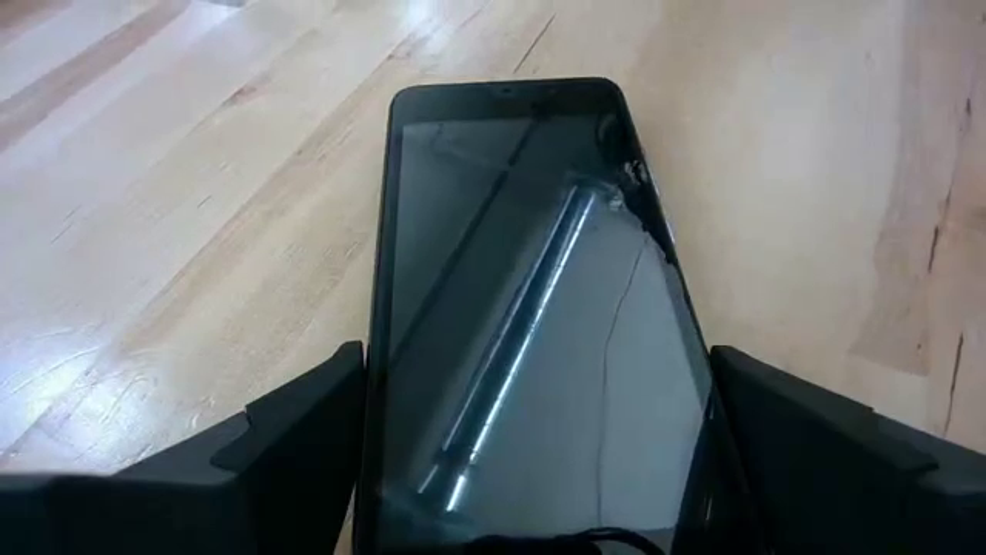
**Question:** Check whether the phone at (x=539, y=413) sits less than 4 cm away from the jaw tips.
**Answer:** Yes

